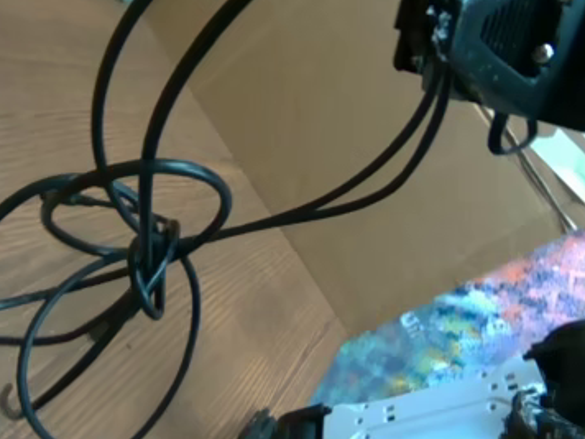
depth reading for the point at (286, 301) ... 37.5 inches.
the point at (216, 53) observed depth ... 42.1 inches.
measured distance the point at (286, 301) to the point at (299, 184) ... 9.6 inches.
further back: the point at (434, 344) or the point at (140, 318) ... The point at (434, 344).
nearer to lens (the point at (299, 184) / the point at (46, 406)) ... The point at (46, 406).
